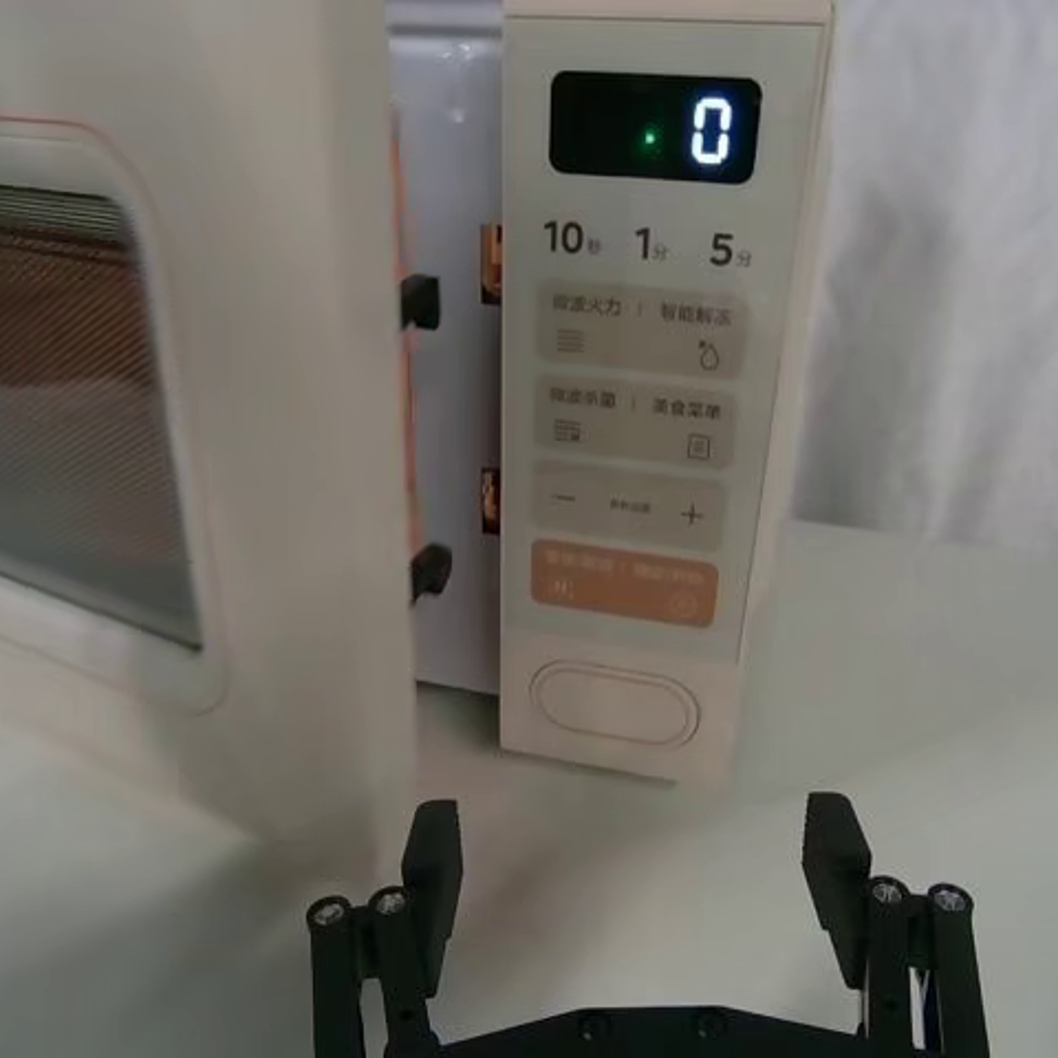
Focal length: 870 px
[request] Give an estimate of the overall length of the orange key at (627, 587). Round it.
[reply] 6 centimetres
